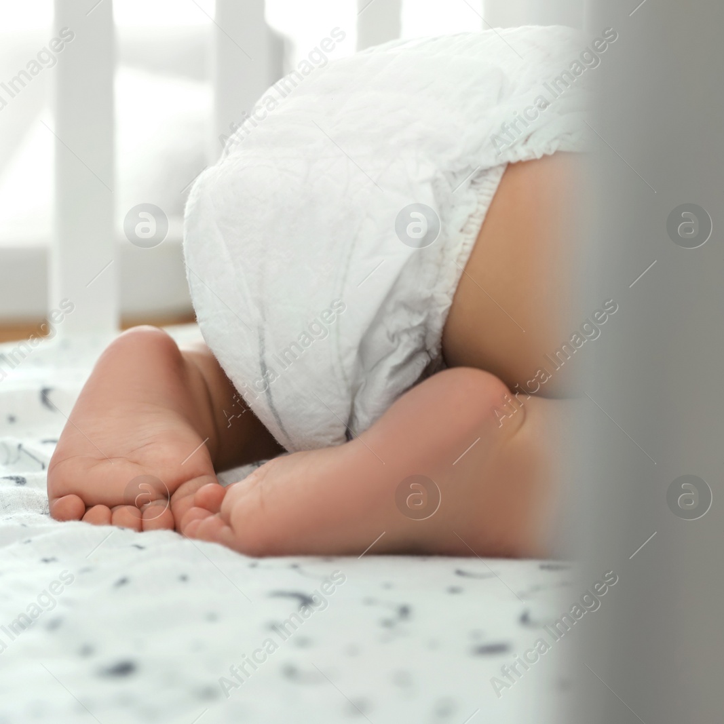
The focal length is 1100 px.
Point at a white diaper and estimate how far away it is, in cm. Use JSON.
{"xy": [354, 216], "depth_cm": 43.9}
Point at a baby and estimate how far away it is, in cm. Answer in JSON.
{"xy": [361, 318], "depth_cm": 43.8}
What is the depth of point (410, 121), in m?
0.451
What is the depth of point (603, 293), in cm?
23.4
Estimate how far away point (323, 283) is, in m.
0.444
